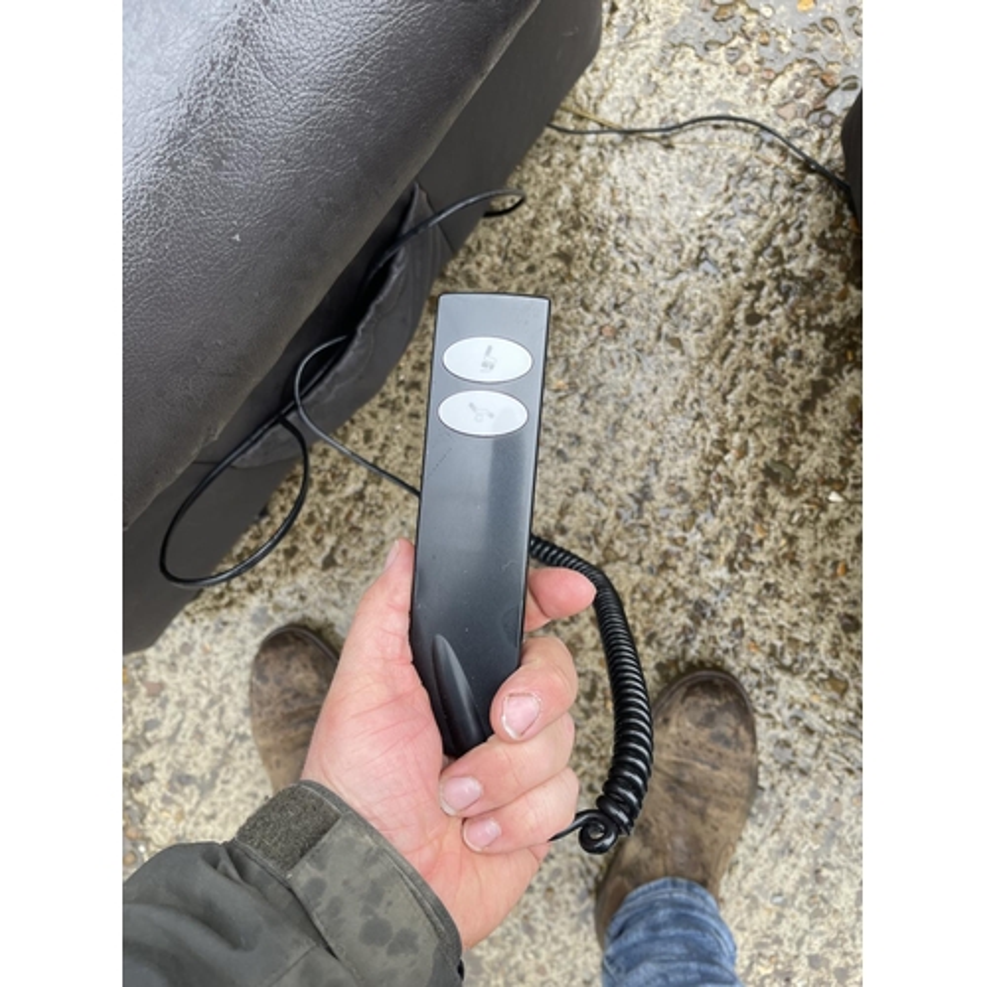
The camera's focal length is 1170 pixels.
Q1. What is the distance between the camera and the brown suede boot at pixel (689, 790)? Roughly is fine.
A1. The depth is 95 cm.

